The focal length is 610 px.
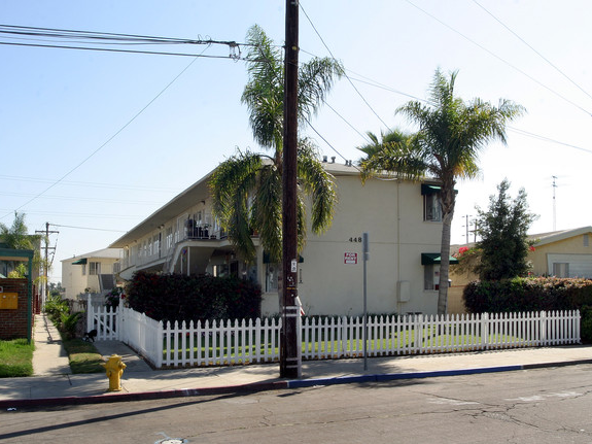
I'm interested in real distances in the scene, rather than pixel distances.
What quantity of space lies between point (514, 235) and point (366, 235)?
46.7 ft

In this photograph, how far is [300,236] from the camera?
63.1 feet

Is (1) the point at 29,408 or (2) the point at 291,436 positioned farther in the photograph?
(1) the point at 29,408

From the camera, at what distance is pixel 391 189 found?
2463 cm

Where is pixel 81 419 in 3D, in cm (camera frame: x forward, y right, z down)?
(855, -300, 277)

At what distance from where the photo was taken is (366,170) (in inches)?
777

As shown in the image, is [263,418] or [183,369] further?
[183,369]

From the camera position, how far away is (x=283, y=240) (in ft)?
40.5

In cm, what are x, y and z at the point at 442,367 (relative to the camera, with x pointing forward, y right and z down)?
(1380, 326, 324)

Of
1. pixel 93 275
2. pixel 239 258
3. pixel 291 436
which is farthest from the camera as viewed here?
pixel 93 275

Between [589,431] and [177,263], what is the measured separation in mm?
19964

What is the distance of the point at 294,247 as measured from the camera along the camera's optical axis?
12299 mm

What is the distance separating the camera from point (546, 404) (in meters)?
9.57

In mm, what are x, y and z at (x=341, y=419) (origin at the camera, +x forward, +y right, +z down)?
(8492, 624, 2725)

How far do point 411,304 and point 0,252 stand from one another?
15230 mm

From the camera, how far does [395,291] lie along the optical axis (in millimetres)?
24338

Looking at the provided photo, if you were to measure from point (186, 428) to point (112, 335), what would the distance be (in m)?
12.0

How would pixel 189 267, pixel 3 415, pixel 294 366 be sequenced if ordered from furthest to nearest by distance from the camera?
pixel 189 267, pixel 294 366, pixel 3 415

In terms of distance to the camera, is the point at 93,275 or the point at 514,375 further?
the point at 93,275

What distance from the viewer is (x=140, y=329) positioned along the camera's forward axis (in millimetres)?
15359

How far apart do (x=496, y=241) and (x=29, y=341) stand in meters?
17.8

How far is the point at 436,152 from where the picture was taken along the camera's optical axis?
19550 mm

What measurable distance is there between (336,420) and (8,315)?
12304 millimetres
